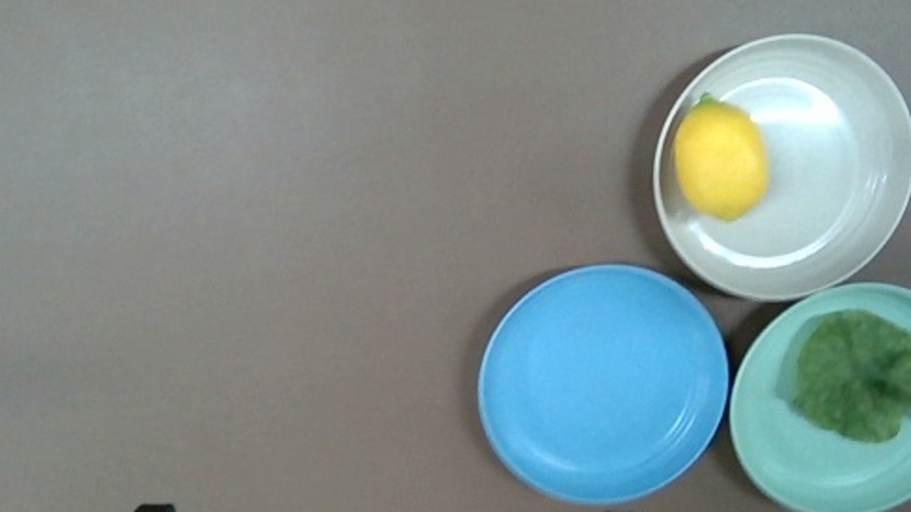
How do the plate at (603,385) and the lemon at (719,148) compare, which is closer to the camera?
lemon

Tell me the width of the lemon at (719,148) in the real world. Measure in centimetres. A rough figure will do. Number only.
6

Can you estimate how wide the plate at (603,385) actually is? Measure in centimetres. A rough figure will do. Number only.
20

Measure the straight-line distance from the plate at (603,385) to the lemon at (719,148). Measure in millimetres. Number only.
209

